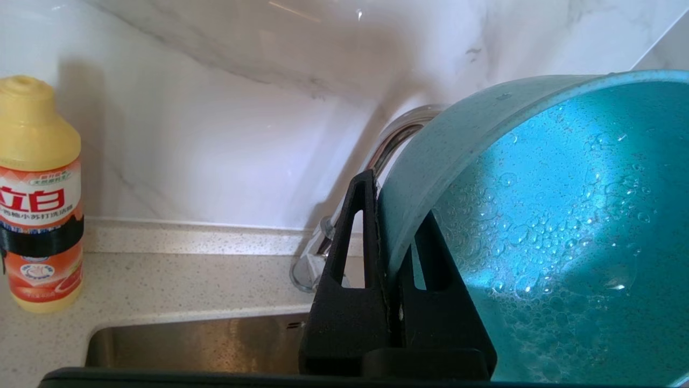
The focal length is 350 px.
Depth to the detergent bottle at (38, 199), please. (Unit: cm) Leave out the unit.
26.6
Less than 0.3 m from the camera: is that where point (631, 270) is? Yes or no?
Yes
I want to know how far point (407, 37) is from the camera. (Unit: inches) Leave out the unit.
16.2
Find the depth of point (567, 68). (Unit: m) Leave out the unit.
0.530
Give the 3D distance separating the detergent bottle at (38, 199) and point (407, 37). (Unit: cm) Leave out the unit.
39.0
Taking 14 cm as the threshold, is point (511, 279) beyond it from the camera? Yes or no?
Yes
